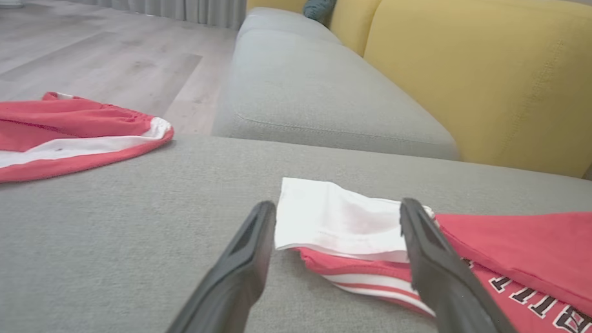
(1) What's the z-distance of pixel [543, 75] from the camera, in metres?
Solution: 0.584 metres
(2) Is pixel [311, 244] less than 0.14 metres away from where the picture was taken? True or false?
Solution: false
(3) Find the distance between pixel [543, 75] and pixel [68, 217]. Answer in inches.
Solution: 31.1 inches
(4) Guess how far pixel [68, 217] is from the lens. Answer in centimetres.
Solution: 27.9 centimetres
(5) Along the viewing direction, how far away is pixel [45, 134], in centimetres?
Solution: 36.0 centimetres
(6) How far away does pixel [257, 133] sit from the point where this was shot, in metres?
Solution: 0.625 metres
